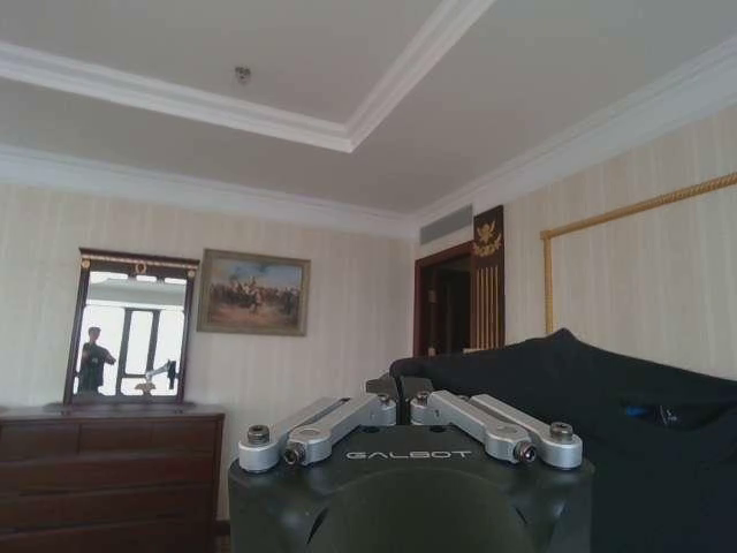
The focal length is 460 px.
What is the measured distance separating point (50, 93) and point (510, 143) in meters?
2.436

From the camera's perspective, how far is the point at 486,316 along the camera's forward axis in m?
2.982

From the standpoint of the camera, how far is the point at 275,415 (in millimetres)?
3315

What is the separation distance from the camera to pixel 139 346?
3.022 meters

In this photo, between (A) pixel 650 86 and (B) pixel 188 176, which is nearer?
(A) pixel 650 86

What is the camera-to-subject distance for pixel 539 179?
267.5cm

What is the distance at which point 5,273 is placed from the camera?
109.86 inches

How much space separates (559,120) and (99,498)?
10.456 feet

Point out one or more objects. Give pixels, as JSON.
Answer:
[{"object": "dark shirt", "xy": [600, 403]}]

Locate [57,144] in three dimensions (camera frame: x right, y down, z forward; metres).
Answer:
(-1.923, -0.852, 2.758)

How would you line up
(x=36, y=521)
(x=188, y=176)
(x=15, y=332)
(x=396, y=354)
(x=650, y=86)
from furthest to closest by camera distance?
(x=396, y=354)
(x=188, y=176)
(x=15, y=332)
(x=36, y=521)
(x=650, y=86)

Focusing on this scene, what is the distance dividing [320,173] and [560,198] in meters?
1.568

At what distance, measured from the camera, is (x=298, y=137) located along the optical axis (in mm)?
2656

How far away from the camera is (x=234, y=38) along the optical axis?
1.970 m

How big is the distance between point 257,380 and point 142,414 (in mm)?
870

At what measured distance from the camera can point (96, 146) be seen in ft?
9.133

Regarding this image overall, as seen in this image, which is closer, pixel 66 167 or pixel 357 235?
pixel 66 167

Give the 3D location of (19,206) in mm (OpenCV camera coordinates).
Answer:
(-2237, -488, 2862)
